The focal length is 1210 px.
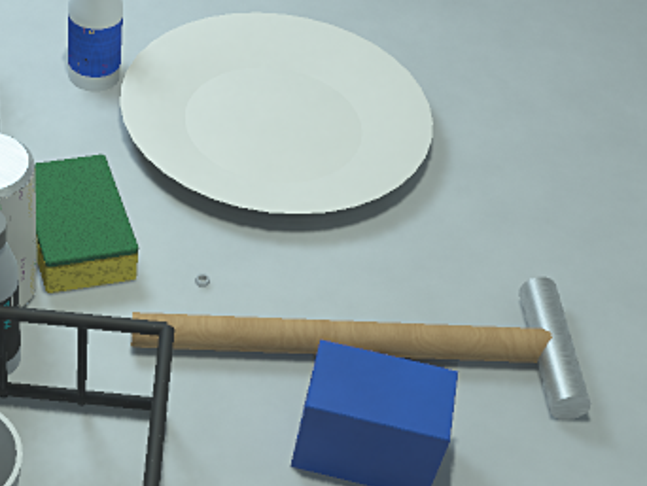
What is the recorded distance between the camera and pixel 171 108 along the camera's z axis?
1022mm

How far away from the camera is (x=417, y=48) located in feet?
3.76

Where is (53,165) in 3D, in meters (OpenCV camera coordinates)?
(-0.205, -0.060, 0.912)

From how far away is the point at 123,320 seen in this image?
0.74m

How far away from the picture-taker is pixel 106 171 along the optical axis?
0.92 meters

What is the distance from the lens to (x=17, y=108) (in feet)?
3.29

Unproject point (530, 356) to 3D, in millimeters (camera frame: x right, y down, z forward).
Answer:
(144, 80, 878)

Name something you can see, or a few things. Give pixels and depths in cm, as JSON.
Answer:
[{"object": "plate", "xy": [277, 112], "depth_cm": 104.5}, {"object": "hammer", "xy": [407, 341], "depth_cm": 85.9}]

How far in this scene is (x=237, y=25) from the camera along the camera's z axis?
109.9 cm

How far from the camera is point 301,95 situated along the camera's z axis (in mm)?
1066

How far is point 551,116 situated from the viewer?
1103 millimetres
